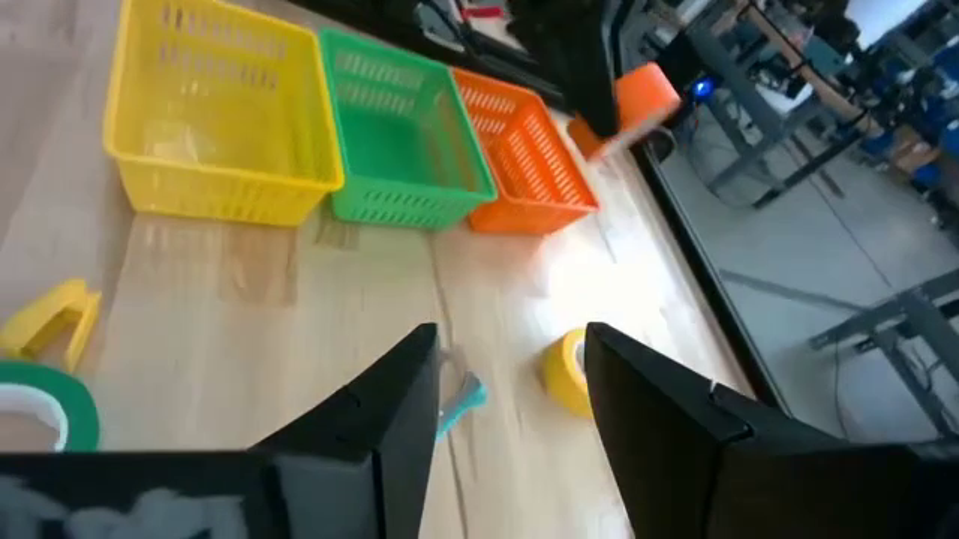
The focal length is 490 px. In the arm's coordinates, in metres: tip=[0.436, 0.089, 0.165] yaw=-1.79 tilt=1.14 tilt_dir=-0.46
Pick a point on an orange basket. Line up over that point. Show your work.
Orange basket: at (523, 153)
Spot straight below the gripper: (328, 526)
Error right in the image ~ 0.120 m
Error up in the image ~ 0.345 m
Image right, in the arm's axes = (cos(yaw), sin(yaw)) = (cos(-1.79), sin(-1.79)) = (-0.217, -0.976)
Image up, in the arm's axes = (-sin(yaw), cos(yaw)) = (0.976, -0.217)
Move = error right * image right + error up * image up = 0.120 * (-0.217, -0.976) + 0.345 * (0.976, -0.217) = (0.311, -0.192) m
New position = tip + move = (0.436, 0.089) + (0.311, -0.192) = (0.747, -0.103) m
Distance to move = sqrt(0.311**2 + (-0.192)**2) = 0.365 m
Lined up already (within 0.02 m)? 0.365 >= 0.02, so no
